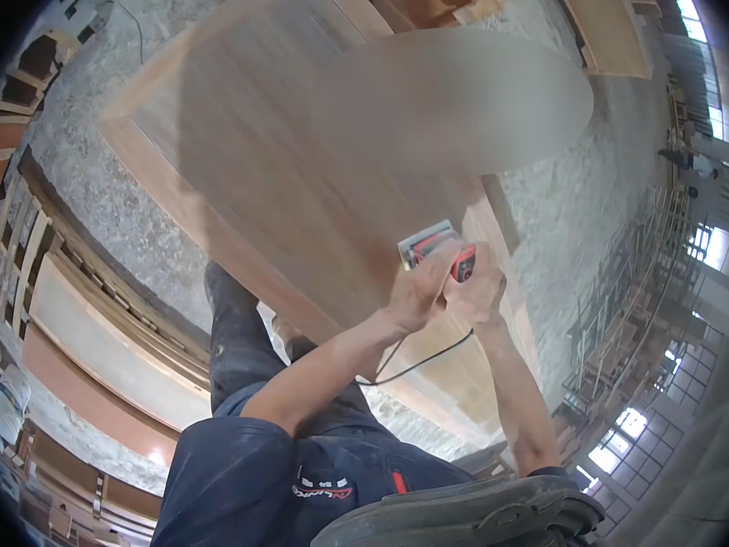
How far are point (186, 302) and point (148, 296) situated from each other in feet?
0.64

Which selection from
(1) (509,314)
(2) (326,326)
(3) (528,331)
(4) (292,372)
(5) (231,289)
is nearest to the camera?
(4) (292,372)

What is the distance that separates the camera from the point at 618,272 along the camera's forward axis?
2798mm

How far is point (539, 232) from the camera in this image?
171.7 centimetres

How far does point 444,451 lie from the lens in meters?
2.29

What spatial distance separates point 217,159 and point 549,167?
1998mm

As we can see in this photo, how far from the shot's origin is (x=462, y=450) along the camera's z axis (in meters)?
2.57

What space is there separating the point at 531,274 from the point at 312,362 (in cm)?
203.3

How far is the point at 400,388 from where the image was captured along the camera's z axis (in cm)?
63.8

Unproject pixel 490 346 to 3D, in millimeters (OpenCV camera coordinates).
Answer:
(187, 108, 379)

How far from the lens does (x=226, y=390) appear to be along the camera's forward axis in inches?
17.05

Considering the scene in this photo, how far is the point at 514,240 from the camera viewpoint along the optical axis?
164.2 cm

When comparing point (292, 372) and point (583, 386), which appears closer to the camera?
point (292, 372)

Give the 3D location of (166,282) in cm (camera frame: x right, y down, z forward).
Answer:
(-81.6, 3.1, 94.5)

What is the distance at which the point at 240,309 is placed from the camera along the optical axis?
585 mm

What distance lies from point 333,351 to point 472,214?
38.8 centimetres

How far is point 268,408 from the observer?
282 millimetres

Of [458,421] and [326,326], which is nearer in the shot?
[326,326]

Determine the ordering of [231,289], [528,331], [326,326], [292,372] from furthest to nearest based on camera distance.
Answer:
[528,331], [231,289], [326,326], [292,372]

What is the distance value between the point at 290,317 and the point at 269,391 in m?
0.17

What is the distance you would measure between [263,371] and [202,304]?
2.414 ft

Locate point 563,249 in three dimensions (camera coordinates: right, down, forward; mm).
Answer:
(1680, -216, 1935)

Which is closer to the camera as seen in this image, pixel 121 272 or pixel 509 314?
pixel 509 314
